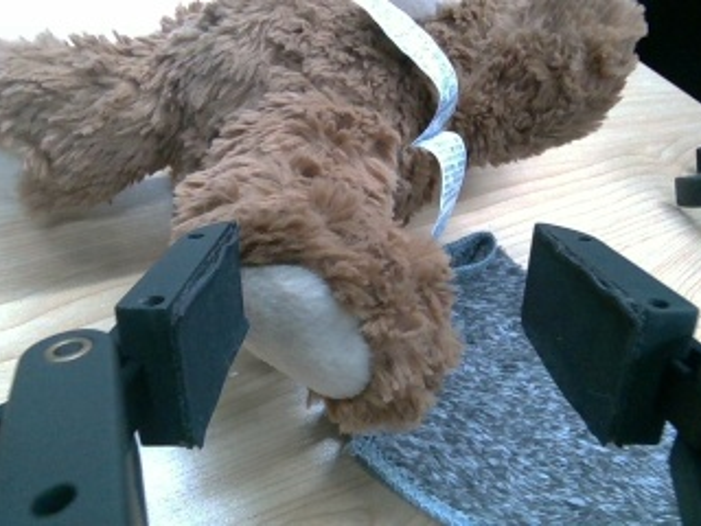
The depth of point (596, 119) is 9.9 in.
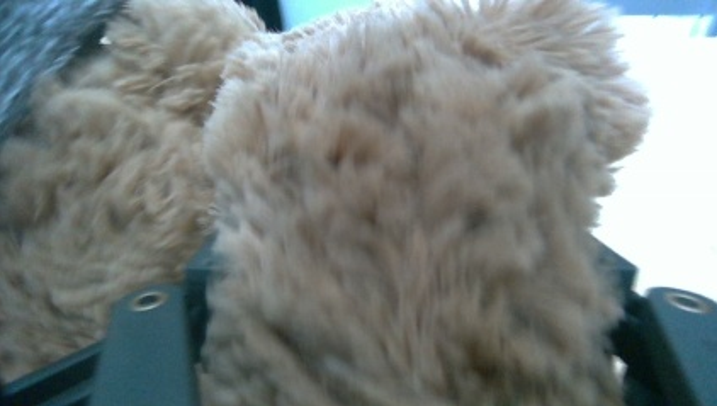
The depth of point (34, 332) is 3.8 in.
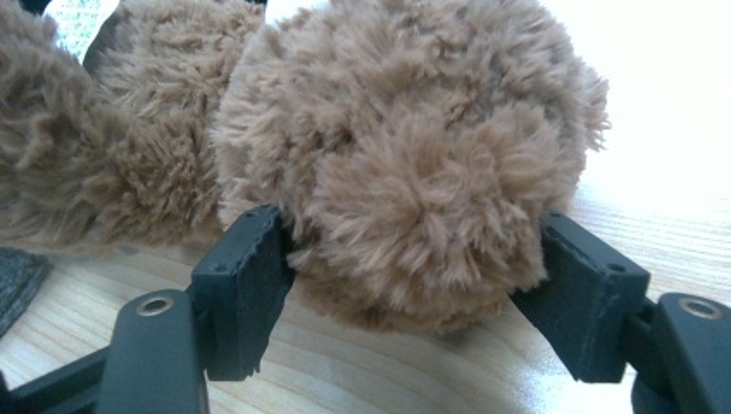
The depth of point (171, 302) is 2.5 in.
